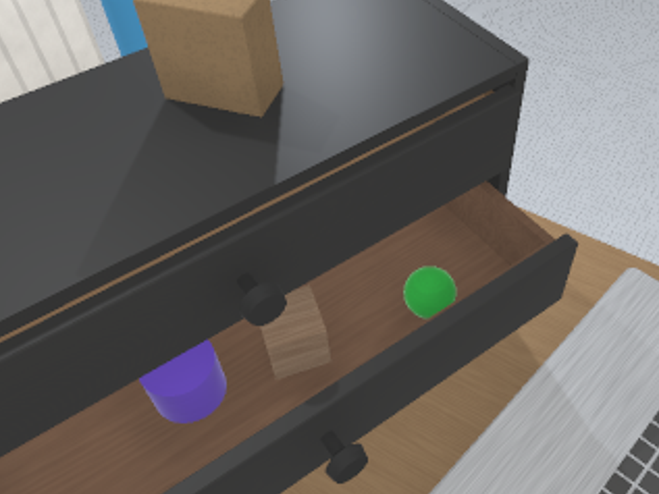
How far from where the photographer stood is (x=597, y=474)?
51.7 centimetres

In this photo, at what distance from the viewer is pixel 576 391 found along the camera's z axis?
564 millimetres

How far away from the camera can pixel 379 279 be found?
551mm

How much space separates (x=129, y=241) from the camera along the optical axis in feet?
1.228

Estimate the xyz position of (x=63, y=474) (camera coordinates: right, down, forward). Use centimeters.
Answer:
(-17.4, 15.1, 47.1)

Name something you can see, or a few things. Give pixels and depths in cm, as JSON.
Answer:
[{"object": "ball", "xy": [429, 291], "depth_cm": 49.4}, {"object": "cylinder", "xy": [188, 385], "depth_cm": 46.0}, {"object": "box", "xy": [213, 40], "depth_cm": 39.9}]

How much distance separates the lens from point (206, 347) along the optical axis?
478 mm

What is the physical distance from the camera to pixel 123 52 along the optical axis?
636 millimetres

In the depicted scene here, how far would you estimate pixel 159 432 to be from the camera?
0.483 metres

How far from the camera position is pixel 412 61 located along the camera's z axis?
459 mm
